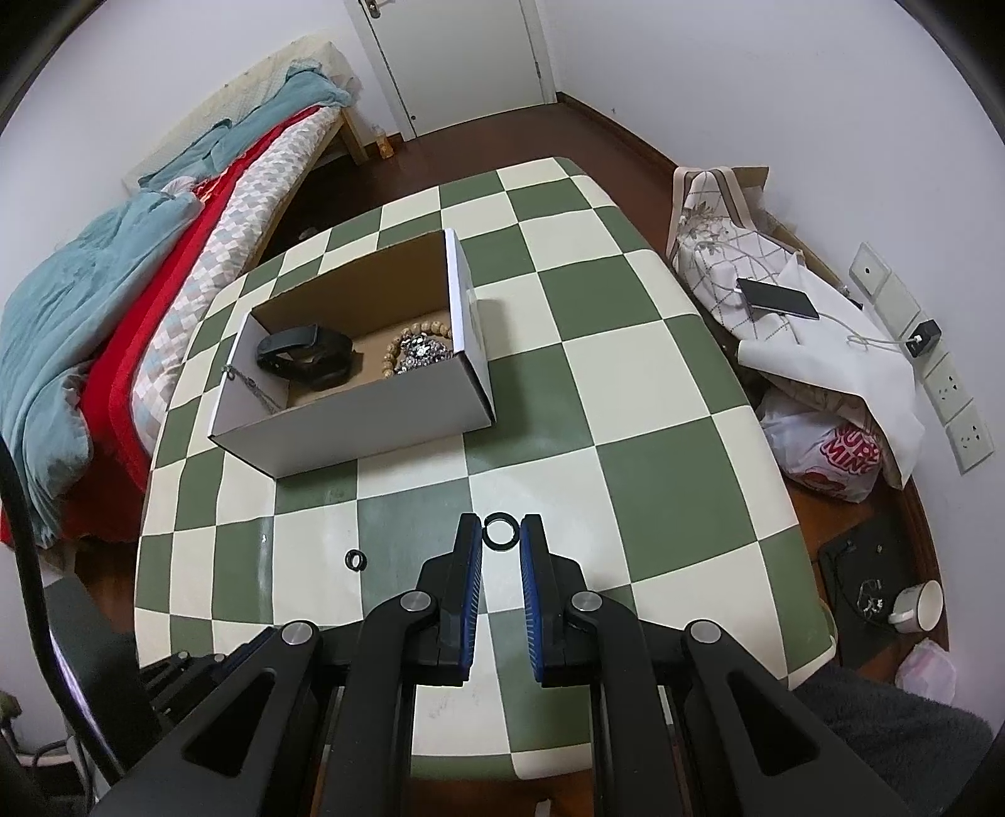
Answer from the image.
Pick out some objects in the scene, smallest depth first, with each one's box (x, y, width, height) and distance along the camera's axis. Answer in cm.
white cardboard box: [209, 229, 285, 249], 27.6 cm
wooden bead bracelet: [383, 321, 69, 57], 27.7 cm
black smartphone: [737, 278, 83, 42], 51.9 cm

